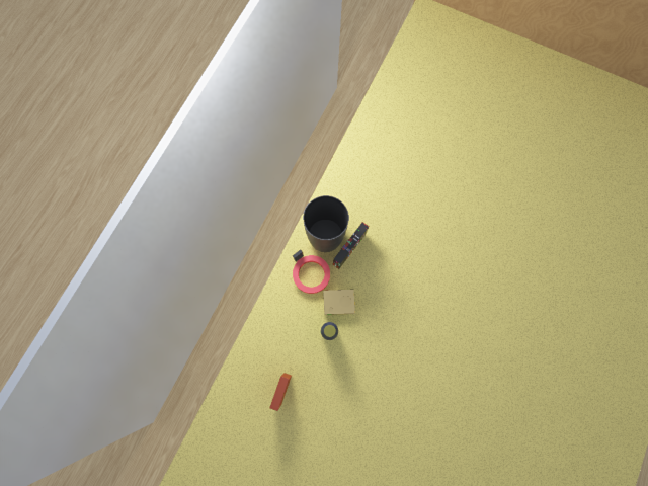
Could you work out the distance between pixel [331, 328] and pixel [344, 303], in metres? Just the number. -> 0.128
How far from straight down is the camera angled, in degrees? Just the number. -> 13
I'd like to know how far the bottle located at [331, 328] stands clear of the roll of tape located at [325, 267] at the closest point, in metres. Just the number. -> 0.092
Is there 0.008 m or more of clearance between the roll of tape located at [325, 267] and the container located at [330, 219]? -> yes
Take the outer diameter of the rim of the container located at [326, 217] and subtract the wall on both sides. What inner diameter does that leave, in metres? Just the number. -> 0.115
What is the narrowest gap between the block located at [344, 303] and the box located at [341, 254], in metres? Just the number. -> 0.062
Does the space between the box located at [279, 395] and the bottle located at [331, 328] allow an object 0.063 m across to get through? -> yes
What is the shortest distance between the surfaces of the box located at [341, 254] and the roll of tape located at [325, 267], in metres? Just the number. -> 0.014
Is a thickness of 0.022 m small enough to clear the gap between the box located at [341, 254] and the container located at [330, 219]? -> no
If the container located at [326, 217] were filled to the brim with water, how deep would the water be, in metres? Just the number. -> 0.188
